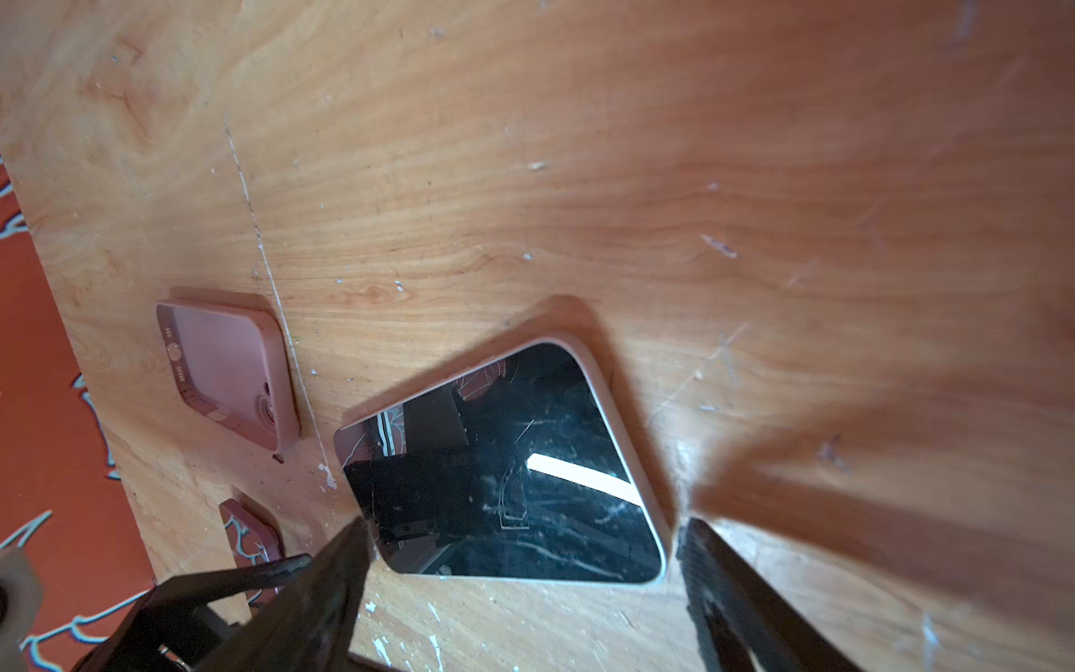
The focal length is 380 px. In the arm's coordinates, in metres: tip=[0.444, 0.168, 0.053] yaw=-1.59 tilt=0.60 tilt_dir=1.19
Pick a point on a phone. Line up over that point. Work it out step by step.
Phone: at (511, 476)
Spot straight below the gripper: (563, 485)
Offset right in the image ≈ -0.018 m
Offset up in the image ≈ -0.004 m
Image right, in the arm's axes = (cos(yaw), sin(yaw)) = (cos(-1.59), sin(-1.59)) = (-0.019, -1.000)
Image up, in the arm's axes = (-sin(yaw), cos(yaw)) = (1.000, -0.019)
Move = offset right × image right + offset up × image up = -0.018 × (-0.019, -1.000) + (-0.004) × (1.000, -0.019) = (-0.004, 0.018) m
Target = tip + move = (0.444, 0.168) + (-0.004, 0.018) = (0.440, 0.186) m
Length of the move = √((-0.004)² + 0.018²) = 0.018 m
Lined up before moving (within 0.02 m)? 0.018 < 0.02, so yes
